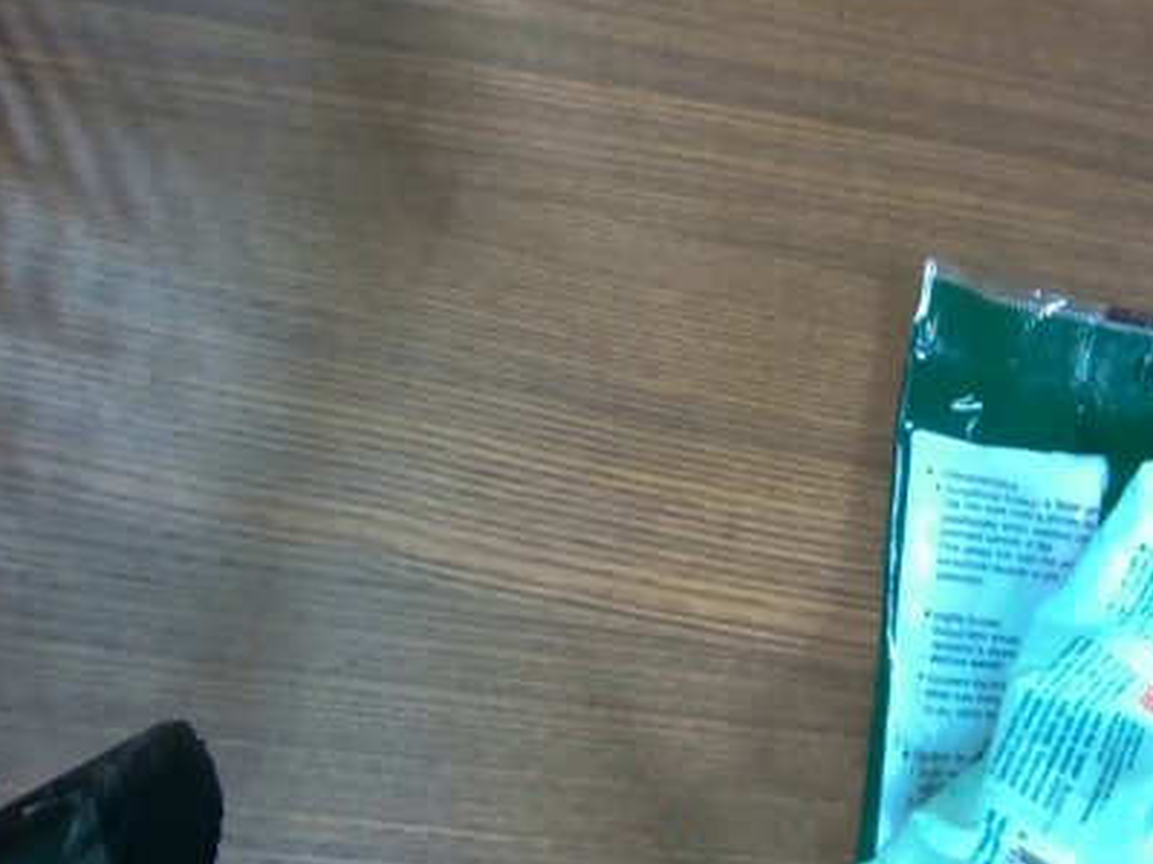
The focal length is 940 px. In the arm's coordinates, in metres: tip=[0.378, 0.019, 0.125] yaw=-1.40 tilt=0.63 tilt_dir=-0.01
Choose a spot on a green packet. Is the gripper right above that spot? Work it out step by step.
Green packet: at (1067, 391)
Going straight down, the gripper lands at: (629, 671)
Offset right in the image ≈ 0.115 m
Offset up in the image ≈ 0.073 m
Image right, in the arm's axes = (cos(yaw), sin(yaw)) = (cos(-1.40), sin(-1.40)) = (0.170, -0.985)
Image up, in the arm's axes = (-sin(yaw), cos(yaw)) = (0.985, 0.170)
Move = offset right × image right + offset up × image up = 0.115 × (0.170, -0.985) + 0.073 × (0.985, 0.170) = (0.091, -0.101) m
New position = tip + move = (0.378, 0.019) + (0.091, -0.101) = (0.469, -0.082) m
Distance to move = √(0.091² + (-0.101)²) = 0.136 m
Lined up (within 0.02 m)? 0.136 ≥ 0.02, so no
